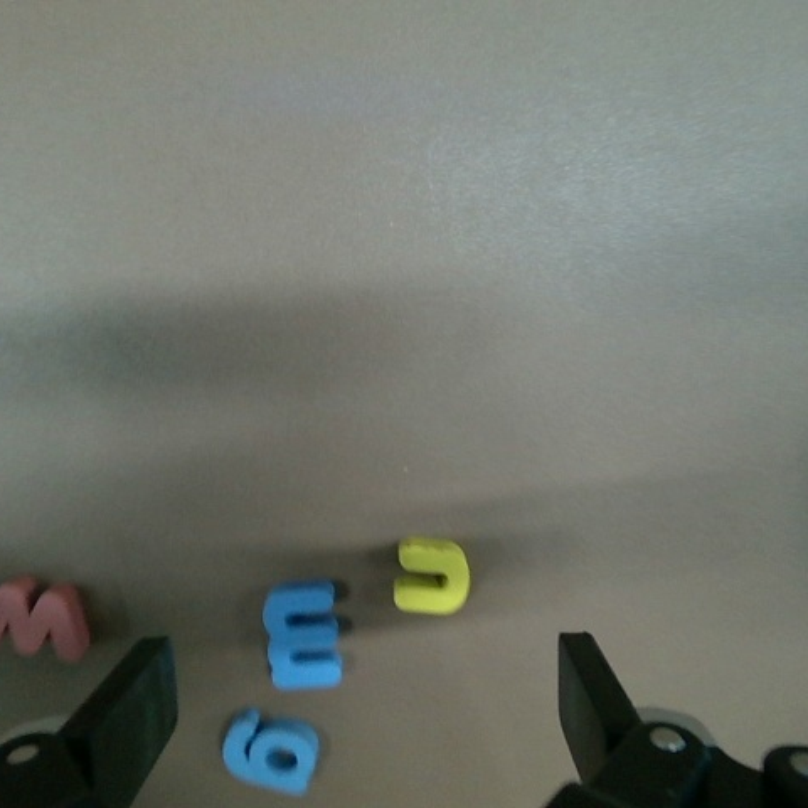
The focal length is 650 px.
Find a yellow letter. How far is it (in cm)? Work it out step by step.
Position in the image: (431, 574)
Endpoints: (429, 615), (435, 539)
Size in the image = √((435 − 429)² + (615 − 539)²) = 76 px
Actual size ≈ 2.6 cm
Depth = focal length × actual size / size in the image = 650 × 2.6 / 76 = 22.2 cm
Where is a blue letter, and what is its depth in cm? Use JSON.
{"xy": [305, 633], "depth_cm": 21.8}
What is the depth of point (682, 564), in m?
0.23
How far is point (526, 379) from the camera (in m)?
0.21
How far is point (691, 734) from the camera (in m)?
0.10
